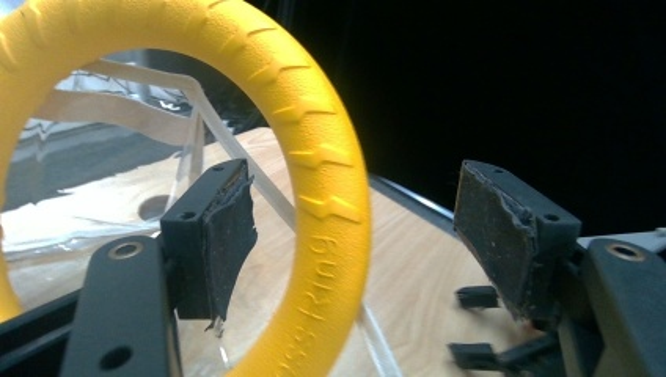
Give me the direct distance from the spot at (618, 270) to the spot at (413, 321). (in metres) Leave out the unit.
0.311

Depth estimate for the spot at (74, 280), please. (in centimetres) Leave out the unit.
29.4

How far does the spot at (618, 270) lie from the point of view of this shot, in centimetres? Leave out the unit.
6.3

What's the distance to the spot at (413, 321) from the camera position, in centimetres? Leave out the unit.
34.8

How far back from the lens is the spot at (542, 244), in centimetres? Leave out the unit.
7.5

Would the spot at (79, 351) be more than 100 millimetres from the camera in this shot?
No

